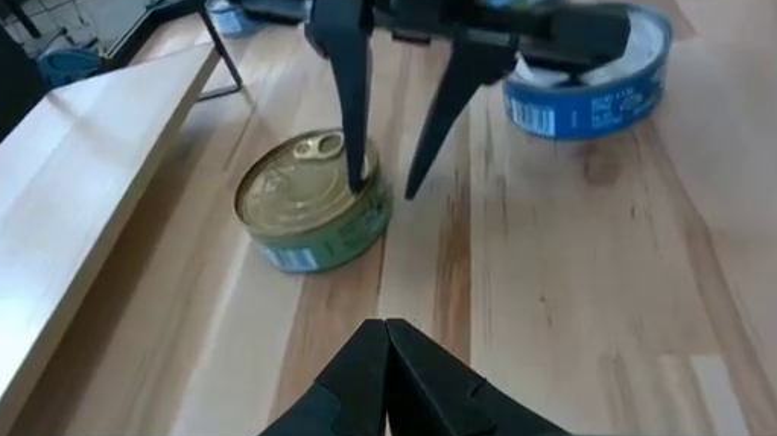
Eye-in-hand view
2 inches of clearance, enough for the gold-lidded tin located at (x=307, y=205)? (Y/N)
N

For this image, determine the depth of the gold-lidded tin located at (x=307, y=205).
I'd say 10.0 inches.

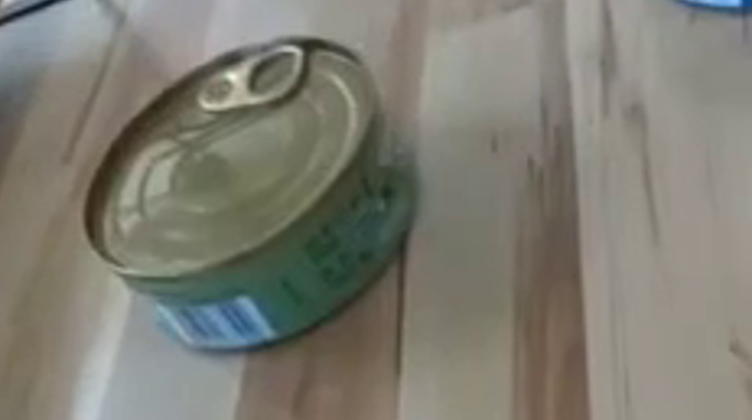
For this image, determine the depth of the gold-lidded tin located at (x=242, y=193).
I'd say 10.0 inches.

